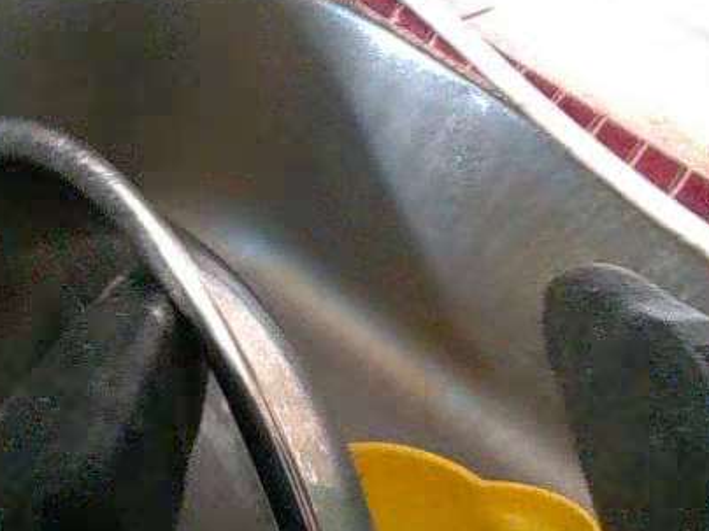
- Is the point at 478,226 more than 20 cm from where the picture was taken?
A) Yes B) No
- A) Yes
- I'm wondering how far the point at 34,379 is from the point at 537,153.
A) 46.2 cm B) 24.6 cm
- B) 24.6 cm
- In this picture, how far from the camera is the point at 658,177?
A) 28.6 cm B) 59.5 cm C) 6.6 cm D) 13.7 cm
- A) 28.6 cm
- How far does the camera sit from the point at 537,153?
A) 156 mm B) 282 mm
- B) 282 mm
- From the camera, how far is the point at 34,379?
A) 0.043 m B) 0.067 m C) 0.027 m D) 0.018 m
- B) 0.067 m
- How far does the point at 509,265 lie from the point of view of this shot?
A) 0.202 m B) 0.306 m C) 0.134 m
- B) 0.306 m
